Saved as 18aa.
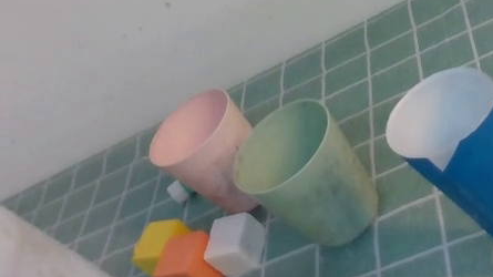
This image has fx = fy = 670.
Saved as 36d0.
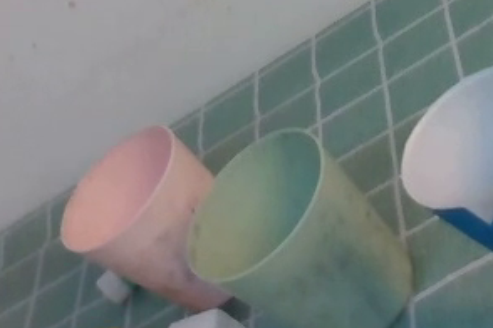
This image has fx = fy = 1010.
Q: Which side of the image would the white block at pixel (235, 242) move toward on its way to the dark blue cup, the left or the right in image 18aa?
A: Right
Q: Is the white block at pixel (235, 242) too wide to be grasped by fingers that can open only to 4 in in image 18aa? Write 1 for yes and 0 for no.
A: 0
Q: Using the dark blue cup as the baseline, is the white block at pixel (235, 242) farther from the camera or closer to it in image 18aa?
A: Farther
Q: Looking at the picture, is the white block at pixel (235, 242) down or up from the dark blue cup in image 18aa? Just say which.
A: Down
